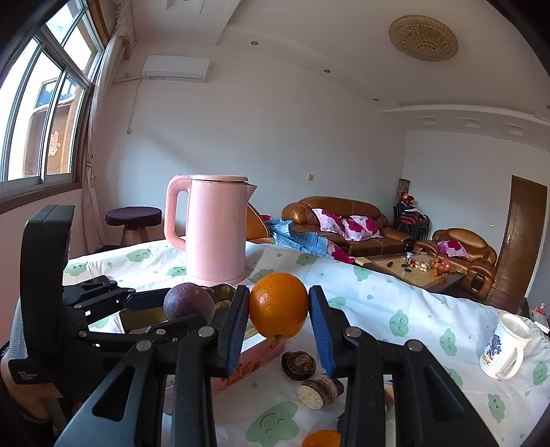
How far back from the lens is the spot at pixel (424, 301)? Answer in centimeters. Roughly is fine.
~35 cm
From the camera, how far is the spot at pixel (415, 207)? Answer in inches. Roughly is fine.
~149 in
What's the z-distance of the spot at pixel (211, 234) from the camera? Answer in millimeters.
~402 mm
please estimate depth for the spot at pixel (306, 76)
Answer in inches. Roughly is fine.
~98 in
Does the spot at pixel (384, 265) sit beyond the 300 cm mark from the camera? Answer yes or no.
No
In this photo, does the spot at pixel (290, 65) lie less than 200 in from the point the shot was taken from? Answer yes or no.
Yes
